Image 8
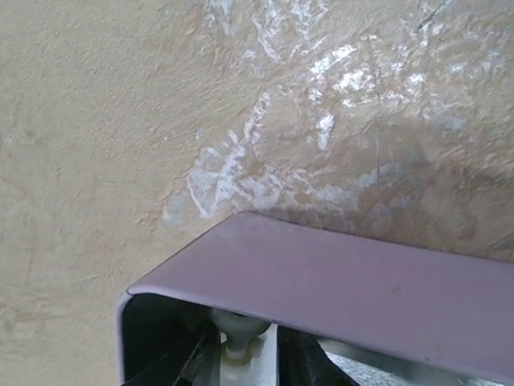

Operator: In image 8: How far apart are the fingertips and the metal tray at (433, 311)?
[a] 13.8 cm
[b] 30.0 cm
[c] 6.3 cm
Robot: c
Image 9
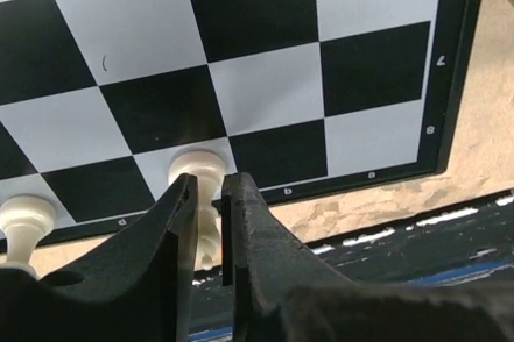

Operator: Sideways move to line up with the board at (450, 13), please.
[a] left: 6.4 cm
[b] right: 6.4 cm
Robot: b
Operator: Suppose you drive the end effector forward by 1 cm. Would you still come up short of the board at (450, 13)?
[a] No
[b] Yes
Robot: b
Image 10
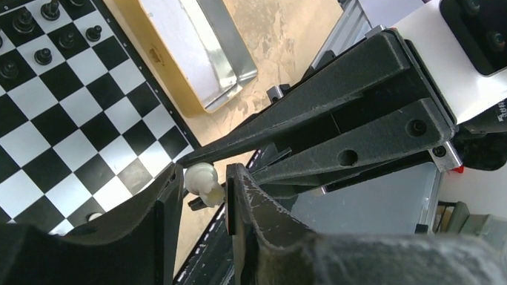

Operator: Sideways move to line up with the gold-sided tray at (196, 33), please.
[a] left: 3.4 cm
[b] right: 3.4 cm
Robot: a
